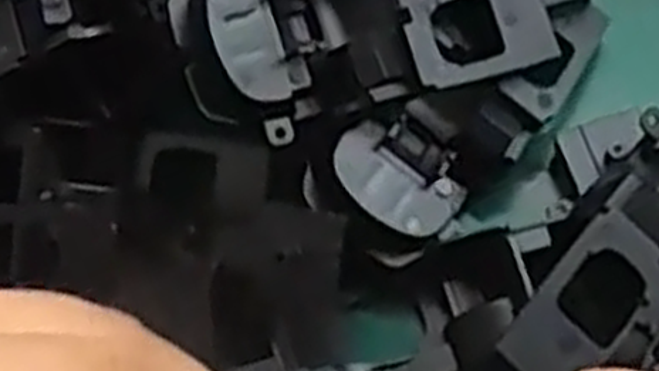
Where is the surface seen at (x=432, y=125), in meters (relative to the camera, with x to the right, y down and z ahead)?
(0.024, -0.014, 0.254)

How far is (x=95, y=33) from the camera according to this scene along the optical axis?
9.53 inches

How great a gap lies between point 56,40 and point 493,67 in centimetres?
9.6

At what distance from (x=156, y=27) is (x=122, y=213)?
45mm

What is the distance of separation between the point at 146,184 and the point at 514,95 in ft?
0.28

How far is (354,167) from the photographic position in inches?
9.44

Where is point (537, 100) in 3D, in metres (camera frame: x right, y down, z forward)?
(0.047, -0.019, 0.252)

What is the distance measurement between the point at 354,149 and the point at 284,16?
33 millimetres

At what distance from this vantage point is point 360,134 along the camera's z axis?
243mm

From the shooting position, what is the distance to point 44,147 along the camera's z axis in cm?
25.3

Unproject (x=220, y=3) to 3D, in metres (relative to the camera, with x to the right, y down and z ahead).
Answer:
(-0.022, -0.037, 0.222)

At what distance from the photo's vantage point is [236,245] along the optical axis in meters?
0.24

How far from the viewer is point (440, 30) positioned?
9.79 inches

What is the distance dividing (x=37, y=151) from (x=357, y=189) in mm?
75

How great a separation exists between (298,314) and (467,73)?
0.212ft

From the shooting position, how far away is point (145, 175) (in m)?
0.26

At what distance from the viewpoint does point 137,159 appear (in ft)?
0.83

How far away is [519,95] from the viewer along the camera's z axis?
251 mm
